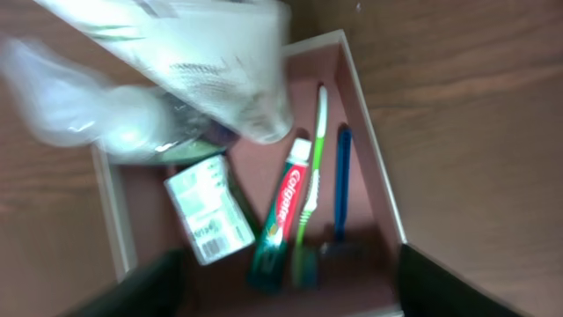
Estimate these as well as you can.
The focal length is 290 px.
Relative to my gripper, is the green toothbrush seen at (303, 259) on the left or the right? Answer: right
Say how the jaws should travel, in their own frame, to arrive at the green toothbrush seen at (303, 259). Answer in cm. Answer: 1.9 to the right / 13.0 down / 12.8 forward
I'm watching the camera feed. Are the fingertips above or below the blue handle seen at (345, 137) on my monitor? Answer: Below
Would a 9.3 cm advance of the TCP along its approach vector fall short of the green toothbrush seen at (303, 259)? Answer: Yes
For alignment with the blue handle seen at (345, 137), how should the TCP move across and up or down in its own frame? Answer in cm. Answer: 5.9 to the right / 3.0 down
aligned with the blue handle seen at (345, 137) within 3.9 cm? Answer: No
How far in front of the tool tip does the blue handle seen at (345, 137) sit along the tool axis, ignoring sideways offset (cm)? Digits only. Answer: 18.3
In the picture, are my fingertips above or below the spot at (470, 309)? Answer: Above
